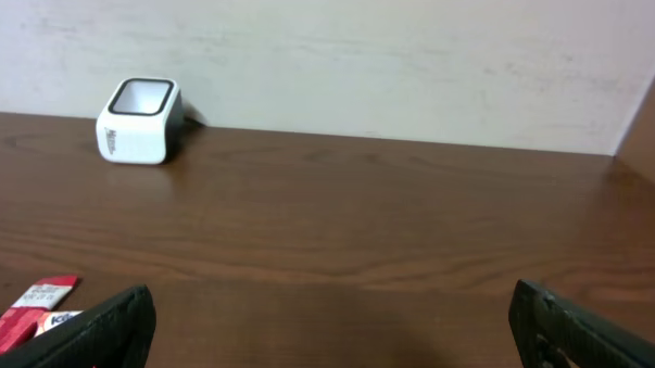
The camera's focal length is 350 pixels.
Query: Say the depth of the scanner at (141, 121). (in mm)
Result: 447
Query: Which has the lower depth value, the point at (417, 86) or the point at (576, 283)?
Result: point at (576, 283)
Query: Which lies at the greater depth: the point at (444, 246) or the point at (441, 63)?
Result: point at (441, 63)
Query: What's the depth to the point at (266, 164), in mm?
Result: 496
